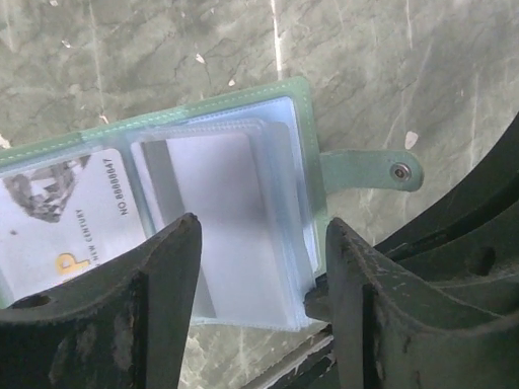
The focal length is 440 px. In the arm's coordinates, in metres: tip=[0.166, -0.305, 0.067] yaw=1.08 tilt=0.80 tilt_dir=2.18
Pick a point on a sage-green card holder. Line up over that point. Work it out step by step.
Sage-green card holder: at (39, 209)
Going straight down, the gripper lands at: (237, 204)
Gap right in the image ≈ -0.072 m
Gap up in the image ≈ -0.005 m
Image right, in the arm's axes = (cos(yaw), sin(yaw)) = (cos(1.08), sin(1.08)) = (0.471, 0.882)
Image up, in the arm's axes = (-sin(yaw), cos(yaw)) = (-0.882, 0.471)
Move = gap right · image right + gap up · image up = -0.072 · (0.471, 0.882) + (-0.005) · (-0.882, 0.471) = (-0.030, -0.066) m
New position = tip + move = (0.166, -0.305) + (-0.030, -0.066) = (0.136, -0.371) m
Length of the move = √((-0.030)² + (-0.066)²) = 0.072 m
Lined up already (within 0.02 m)? 0.072 ≥ 0.02, so no
